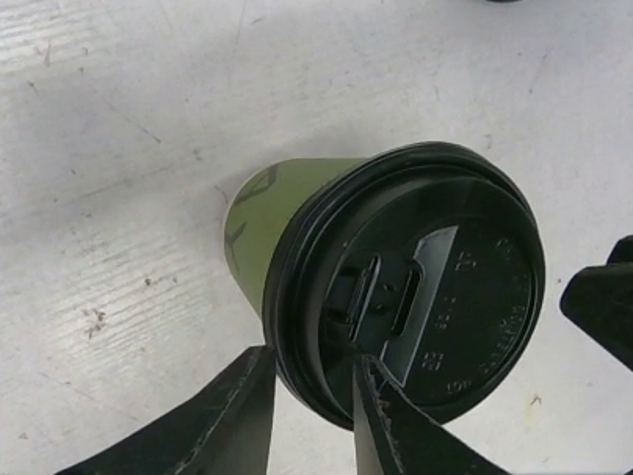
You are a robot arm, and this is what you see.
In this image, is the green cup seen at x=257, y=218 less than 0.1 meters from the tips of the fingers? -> yes
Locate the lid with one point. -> x=437, y=287
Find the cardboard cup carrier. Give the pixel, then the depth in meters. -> I'd need a view that shows the cardboard cup carrier, and this one doesn't.
